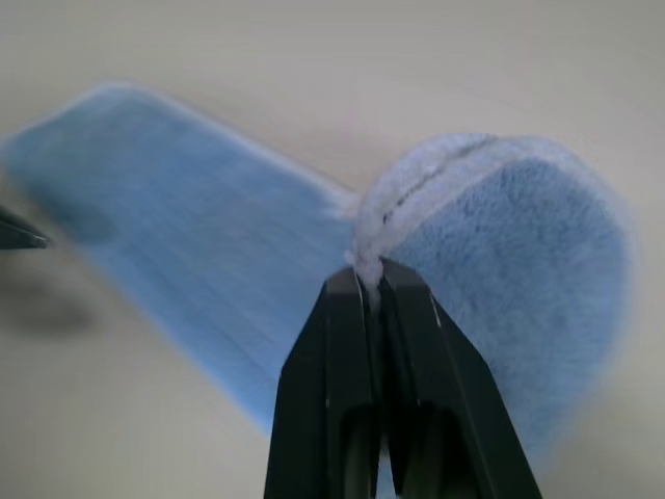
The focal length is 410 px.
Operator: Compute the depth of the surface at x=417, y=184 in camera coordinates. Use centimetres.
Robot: That's 10.0 cm.
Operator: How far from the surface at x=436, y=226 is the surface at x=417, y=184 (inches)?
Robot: Just about 0.5 in.
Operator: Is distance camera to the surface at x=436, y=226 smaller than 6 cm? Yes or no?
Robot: No.
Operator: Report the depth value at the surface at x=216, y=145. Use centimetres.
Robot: Depth: 25.6 cm.
